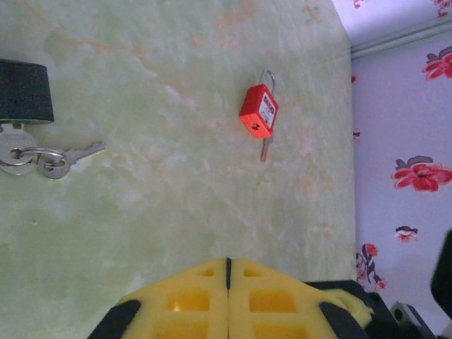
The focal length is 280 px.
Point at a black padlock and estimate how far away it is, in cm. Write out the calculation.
Position in the image: (25, 100)
Edges: (26, 63), (26, 123)
Apparent span = 123 − 63 = 60 px
Real span ≈ 2.9 cm
Depth = focal length × real span / apparent span = 280 × 2.9 / 60 = 13.5 cm
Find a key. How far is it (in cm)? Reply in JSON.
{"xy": [49, 166], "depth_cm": 14.5}
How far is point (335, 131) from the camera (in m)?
0.571
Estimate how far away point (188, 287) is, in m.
0.070
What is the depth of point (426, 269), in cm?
58.5
